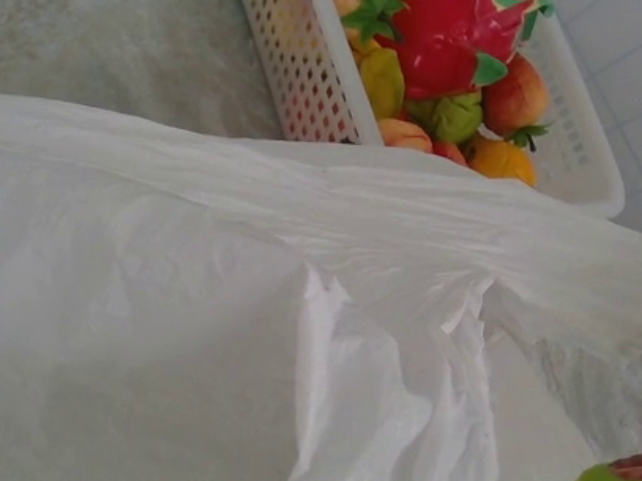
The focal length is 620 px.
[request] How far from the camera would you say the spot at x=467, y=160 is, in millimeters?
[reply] around 472 millimeters
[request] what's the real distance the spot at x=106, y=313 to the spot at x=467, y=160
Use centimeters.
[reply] around 30.6 centimeters
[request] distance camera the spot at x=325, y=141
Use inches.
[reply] around 14.3 inches
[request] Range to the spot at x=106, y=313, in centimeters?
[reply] around 26.0 centimeters
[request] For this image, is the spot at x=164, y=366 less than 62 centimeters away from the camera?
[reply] yep
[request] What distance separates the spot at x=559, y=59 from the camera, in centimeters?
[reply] around 48.6 centimeters
